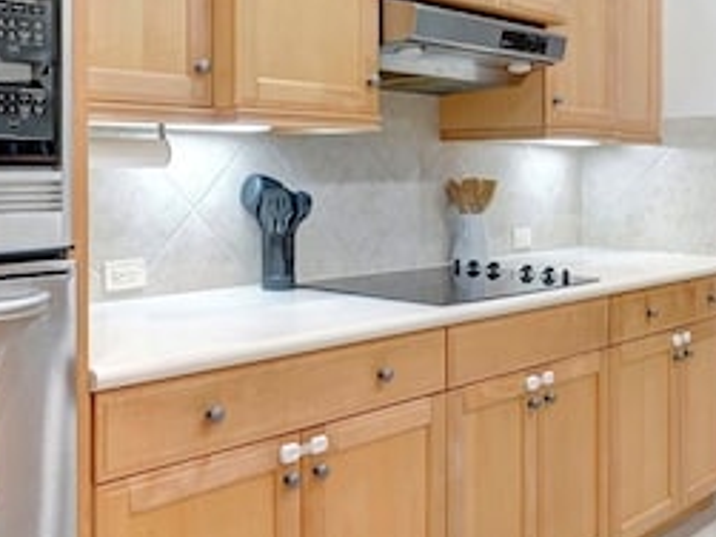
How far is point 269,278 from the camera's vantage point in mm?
2572

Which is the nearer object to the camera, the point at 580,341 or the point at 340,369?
the point at 340,369

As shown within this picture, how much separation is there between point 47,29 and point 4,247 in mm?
345

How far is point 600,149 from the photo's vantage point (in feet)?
12.9

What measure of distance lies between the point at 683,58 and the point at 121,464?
9.54 feet

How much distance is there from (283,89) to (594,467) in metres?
1.48

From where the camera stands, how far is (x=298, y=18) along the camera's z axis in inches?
86.8

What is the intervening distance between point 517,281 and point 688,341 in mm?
799

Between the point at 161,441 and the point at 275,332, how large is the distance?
0.36 metres

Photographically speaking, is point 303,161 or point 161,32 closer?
point 161,32

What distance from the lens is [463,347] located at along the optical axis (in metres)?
2.28

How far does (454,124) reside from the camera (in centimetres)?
322

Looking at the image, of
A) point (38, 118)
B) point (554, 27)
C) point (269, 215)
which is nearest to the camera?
point (38, 118)

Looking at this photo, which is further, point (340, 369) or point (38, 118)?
point (340, 369)

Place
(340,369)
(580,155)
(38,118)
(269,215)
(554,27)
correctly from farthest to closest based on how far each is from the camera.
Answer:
(580,155) → (554,27) → (269,215) → (340,369) → (38,118)

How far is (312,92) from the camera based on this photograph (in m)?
2.24

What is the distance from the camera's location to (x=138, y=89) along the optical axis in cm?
197

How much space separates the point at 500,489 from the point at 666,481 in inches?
38.5

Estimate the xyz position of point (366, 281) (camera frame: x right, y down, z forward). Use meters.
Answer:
(0.02, 0.04, 2.82)

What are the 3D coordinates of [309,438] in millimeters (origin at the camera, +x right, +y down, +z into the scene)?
(-103, 348, 1913)

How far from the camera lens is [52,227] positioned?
1.46m

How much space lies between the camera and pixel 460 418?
2.29 meters

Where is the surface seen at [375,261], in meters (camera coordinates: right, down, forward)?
(0.05, -0.02, 3.00)
